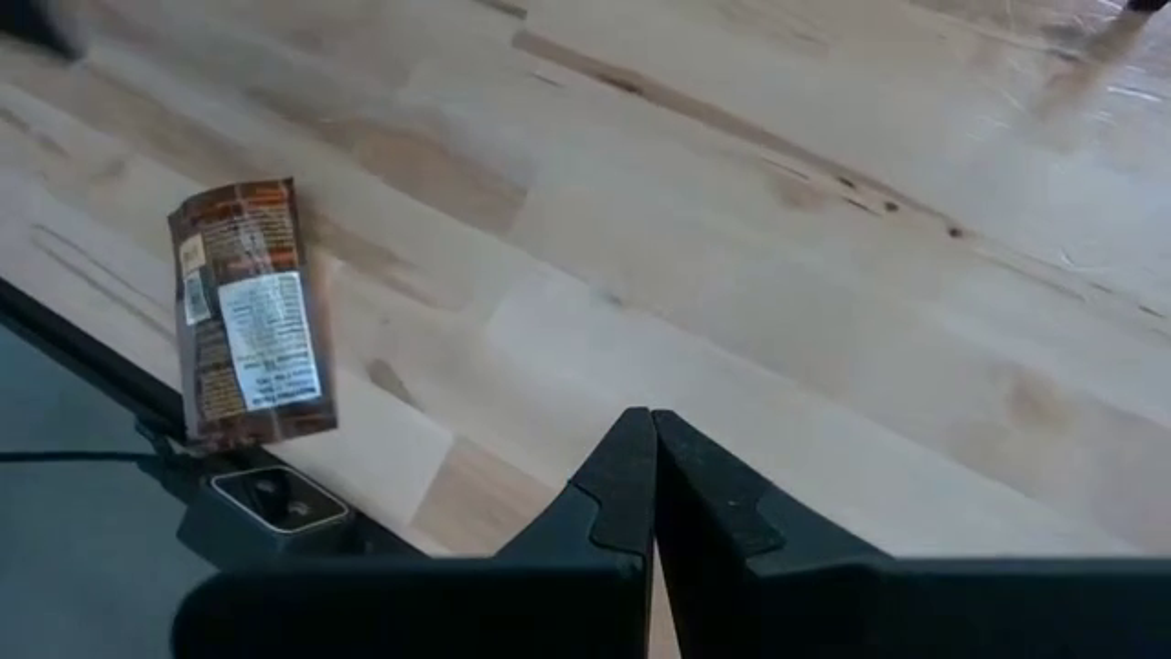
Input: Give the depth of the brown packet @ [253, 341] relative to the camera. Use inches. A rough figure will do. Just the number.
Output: 11
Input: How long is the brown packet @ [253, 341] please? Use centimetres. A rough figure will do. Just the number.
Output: 13
